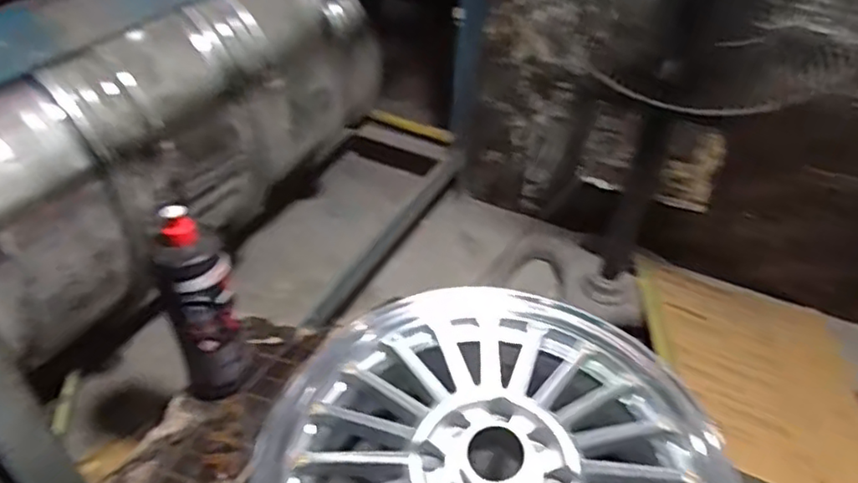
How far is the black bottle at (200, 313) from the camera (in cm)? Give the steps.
Opposite edges: (174, 202), (230, 395)
Actual size ≈ 23.8 cm
Size in pixels = sqrt((230 - 174)^2 + (395 - 202)^2) = 201 px
Focal length ≈ 630 px
Depth = focal length * actual size / size in pixels = 630 * 23.8 / 201 = 74.6 cm
